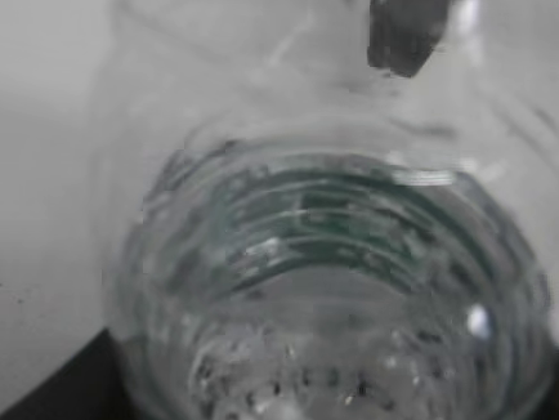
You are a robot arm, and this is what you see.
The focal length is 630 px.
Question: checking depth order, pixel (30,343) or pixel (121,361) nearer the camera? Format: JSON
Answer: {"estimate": "pixel (121,361)"}

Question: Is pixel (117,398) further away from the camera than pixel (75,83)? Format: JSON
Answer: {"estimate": false}

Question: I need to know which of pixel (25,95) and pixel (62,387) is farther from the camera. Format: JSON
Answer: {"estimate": "pixel (25,95)"}

